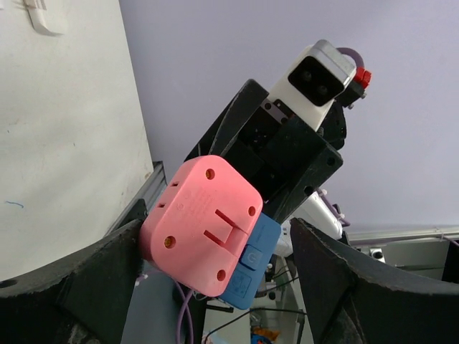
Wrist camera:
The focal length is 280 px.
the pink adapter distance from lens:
5.5 in
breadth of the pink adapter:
2.1 in
